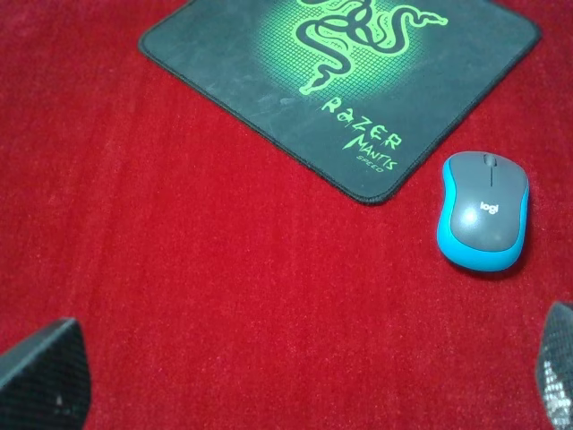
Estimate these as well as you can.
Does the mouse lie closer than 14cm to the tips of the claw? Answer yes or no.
no
